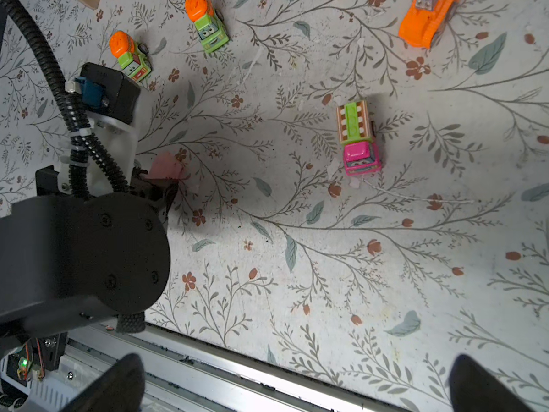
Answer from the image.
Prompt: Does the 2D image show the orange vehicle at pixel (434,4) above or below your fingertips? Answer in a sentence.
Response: In the 2D image, the orange vehicle at pixel (434,4) is above the fingertips.

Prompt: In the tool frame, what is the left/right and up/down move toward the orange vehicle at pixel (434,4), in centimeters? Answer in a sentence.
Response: Move 10cm to the right and 10cm up.

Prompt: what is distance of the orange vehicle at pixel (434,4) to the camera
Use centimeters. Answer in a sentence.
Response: It's roughly 23cm from the lens.

